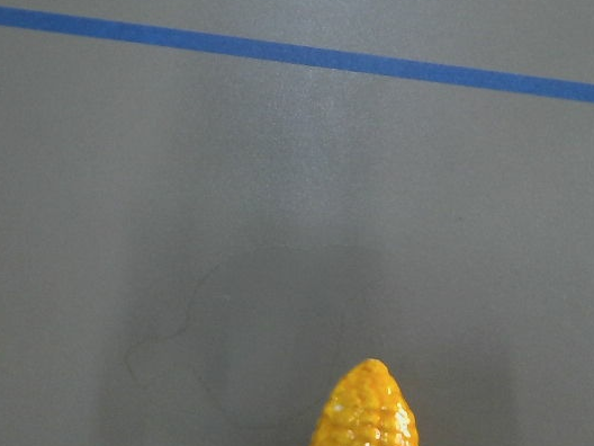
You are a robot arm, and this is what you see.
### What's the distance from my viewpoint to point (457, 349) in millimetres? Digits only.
211

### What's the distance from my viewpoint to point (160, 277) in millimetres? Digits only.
213

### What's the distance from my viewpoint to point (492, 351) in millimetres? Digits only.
211

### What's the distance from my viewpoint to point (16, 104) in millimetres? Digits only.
231

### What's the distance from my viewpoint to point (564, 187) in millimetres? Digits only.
232

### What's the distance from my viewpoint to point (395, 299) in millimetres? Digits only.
215

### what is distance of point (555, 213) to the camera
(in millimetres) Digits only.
228

